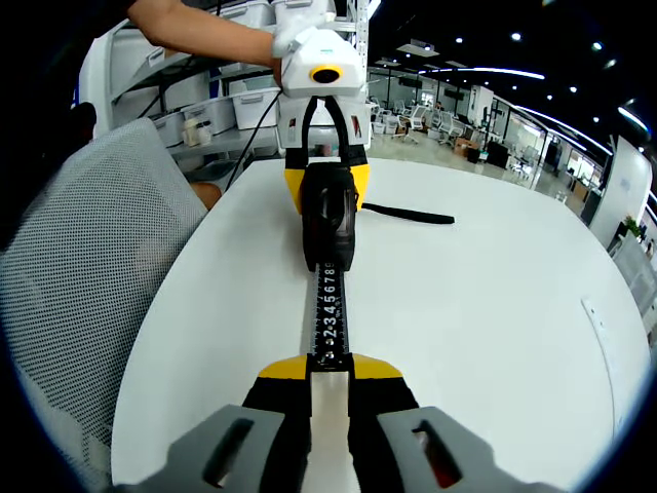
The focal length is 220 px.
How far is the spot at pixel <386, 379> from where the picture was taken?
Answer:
approximately 3.1 inches
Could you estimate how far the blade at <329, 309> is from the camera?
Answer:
approximately 5.6 inches
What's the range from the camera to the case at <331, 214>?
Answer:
approximately 6.9 inches
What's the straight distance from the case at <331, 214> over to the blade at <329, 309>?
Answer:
approximately 3.0 inches
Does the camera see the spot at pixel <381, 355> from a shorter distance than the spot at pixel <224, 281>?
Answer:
yes
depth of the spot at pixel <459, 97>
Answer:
approximately 150.8 inches
